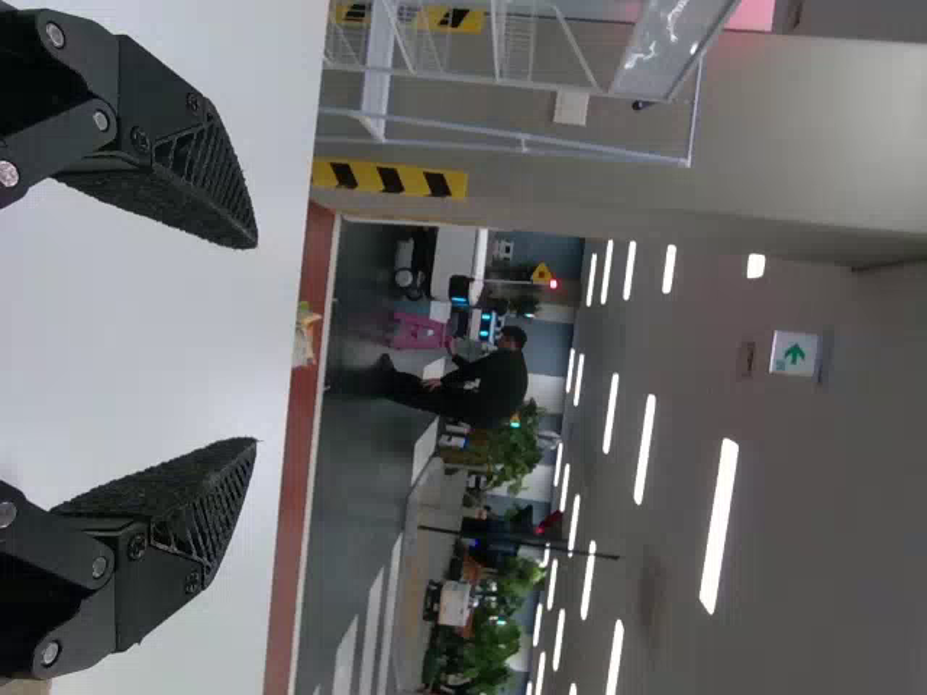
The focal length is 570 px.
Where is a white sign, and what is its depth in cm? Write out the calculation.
Position in the image: (793, 358)
Edge pixels: (773, 351), (817, 357)
Size in the image = √((817 − 773)² + (357 − 351)²) = 44 px
Physical size ≈ 23.0 cm
Distance from the camera = focal length × physical size ÷ size in the image = 570 × 23.0 ÷ 44 = 298.0 cm
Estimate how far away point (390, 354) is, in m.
5.040
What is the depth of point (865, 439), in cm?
260.0
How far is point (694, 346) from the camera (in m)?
5.332
